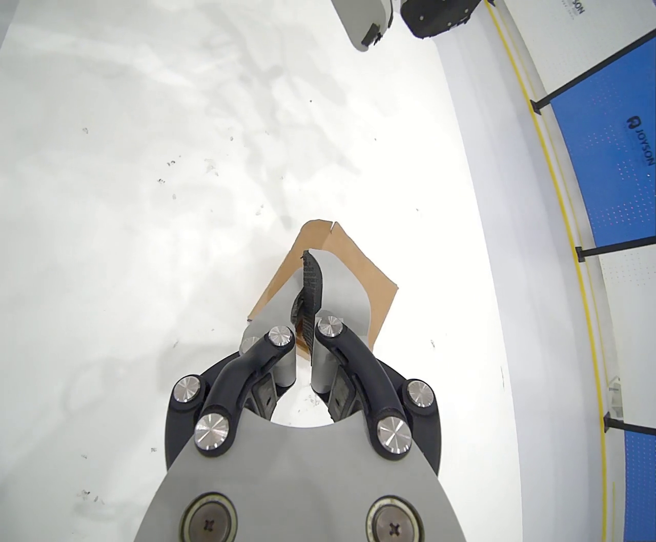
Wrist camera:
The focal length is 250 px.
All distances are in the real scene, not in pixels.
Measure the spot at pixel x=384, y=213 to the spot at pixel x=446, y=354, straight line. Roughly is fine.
Around 0.20 metres
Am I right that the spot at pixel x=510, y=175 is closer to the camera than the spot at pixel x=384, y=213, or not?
No
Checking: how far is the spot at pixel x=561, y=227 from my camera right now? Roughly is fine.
Around 1.83 metres
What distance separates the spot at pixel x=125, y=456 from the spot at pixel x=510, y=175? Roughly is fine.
Around 2.27 metres
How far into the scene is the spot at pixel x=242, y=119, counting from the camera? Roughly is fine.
Around 0.26 metres
